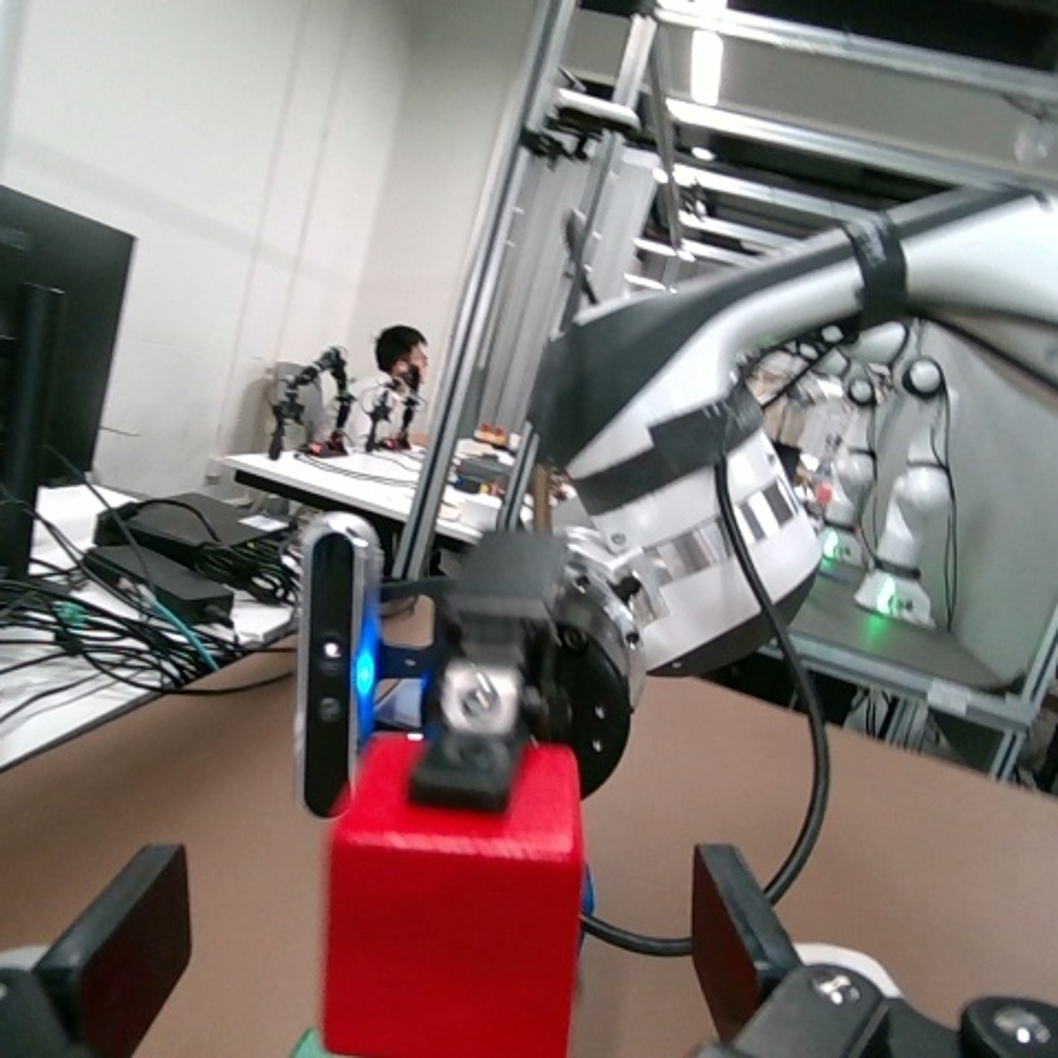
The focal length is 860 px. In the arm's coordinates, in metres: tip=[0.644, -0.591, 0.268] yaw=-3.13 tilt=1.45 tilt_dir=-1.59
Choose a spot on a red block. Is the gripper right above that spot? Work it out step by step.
Red block: pixel (452, 904)
Where the gripper would land: (440, 868)
Offset right in the picture ≈ 0.004 m
Offset up in the picture ≈ -0.002 m
Picture right, in the arm's axes = (cos(yaw), sin(yaw)) = (cos(-3.13), sin(-3.13)) = (-1.000, -0.012)
Picture up, in the arm's axes = (-sin(yaw), cos(yaw)) = (0.012, -1.000)
Move = offset right * picture right + offset up * picture up = 0.004 * (-1.000, -0.012) + (-0.002) * (0.012, -1.000) = (-0.004, 0.002) m
New position = tip + move = (0.644, -0.591) + (-0.004, 0.002) = (0.640, -0.589) m
Length of the move = sqrt((-0.004)^2 + 0.002^2) = 0.004 m
Lined up (within 0.02 m)? 0.004 < 0.02, so yes
